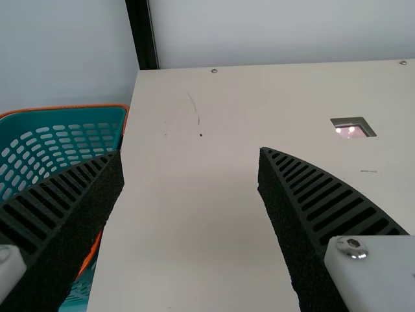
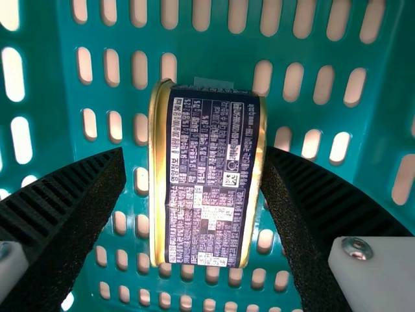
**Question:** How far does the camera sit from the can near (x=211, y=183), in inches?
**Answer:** 4.6

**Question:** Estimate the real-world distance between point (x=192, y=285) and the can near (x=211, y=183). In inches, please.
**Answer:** 5.3

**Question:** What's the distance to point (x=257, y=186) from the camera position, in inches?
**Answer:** 4.7

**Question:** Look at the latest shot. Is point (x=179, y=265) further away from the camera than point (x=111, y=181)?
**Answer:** yep

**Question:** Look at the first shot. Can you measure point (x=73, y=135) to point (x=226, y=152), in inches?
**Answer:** 15.6

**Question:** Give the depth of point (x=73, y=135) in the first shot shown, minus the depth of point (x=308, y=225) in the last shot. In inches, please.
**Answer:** 20.0

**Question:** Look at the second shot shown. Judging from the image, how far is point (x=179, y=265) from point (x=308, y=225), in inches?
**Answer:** 6.0

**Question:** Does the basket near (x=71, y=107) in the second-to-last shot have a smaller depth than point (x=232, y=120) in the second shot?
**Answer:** nope

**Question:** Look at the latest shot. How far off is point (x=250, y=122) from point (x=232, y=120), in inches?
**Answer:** 0.3

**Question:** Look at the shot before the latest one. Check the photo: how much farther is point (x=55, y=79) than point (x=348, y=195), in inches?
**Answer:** 20.8

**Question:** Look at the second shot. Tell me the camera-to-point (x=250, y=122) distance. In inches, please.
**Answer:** 4.4

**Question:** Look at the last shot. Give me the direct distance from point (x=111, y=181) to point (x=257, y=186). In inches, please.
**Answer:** 2.7

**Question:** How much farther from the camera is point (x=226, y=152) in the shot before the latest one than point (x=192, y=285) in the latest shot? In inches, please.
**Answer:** 7.3

